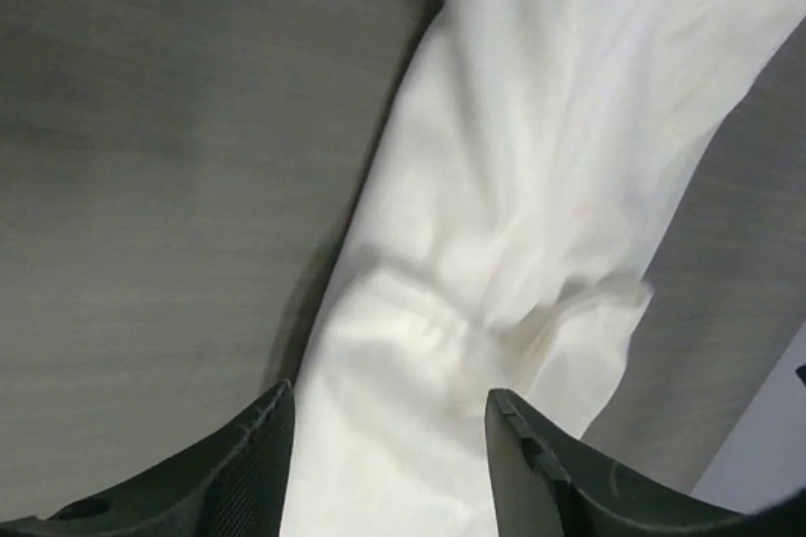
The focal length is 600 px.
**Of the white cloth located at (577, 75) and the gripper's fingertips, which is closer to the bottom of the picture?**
the gripper's fingertips

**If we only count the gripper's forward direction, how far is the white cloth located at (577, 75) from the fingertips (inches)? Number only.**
4.8

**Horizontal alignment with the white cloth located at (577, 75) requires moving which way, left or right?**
right

